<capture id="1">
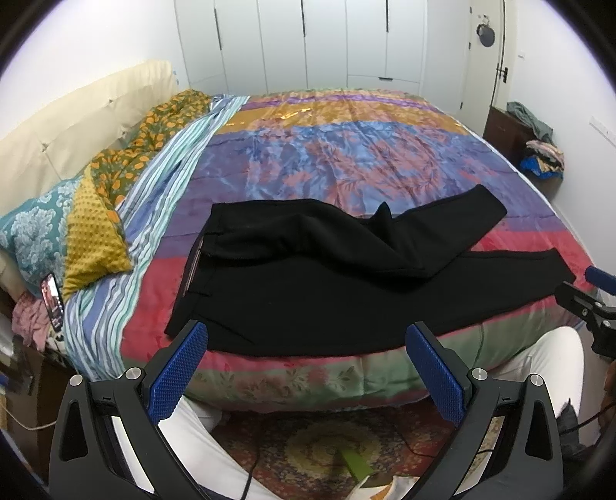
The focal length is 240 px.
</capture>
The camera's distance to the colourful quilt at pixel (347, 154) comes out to 69.3 cm.
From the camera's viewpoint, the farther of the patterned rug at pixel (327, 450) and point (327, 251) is the patterned rug at pixel (327, 450).
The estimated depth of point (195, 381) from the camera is 31.0 cm.
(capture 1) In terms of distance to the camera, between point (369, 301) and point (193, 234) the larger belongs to point (193, 234).
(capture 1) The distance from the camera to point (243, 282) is 40.7 cm.
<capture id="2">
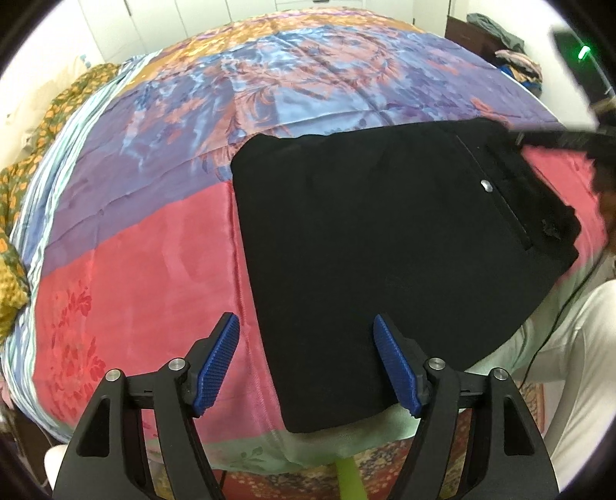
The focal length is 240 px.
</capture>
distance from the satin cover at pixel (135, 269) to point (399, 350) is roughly 24.9 cm
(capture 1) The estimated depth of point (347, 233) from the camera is 44.1 cm.
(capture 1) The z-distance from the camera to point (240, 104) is 118.7 cm.
